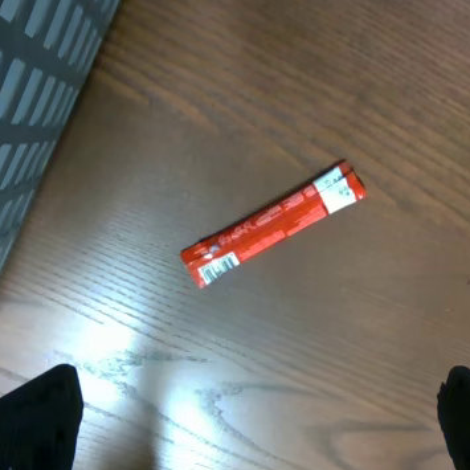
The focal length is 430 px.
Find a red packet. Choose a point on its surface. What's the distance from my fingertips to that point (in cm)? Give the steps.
Where the fingertips would meet: at (252, 388), depth ≈ 9.5 cm
Red packet: at (335, 189), depth ≈ 35.4 cm
Forward = object depth - fingertip depth = 35.4 - 9.5 = 25.9 cm
Right of the fingertips ≈ 6.5 cm
Down from the fingertips ≈ -7.2 cm
Straight-line distance = √(forward² + right² + down²) = √(25.9² + 6.5² + (-7.2)²) = 27.7 cm
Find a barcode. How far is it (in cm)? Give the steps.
Location: (225, 262)
Edge pixels: (201, 277), (235, 256)
Size in the image = √((235 - 201)² + (277 - 256)²) = 40 px
Real size ≈ 3.3 cm
Depth = focal length · real size / size in the image = 430 · 3.3 / 40 = 35.5 cm
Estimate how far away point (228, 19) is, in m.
0.329
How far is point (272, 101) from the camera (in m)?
0.343
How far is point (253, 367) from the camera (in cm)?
38.2
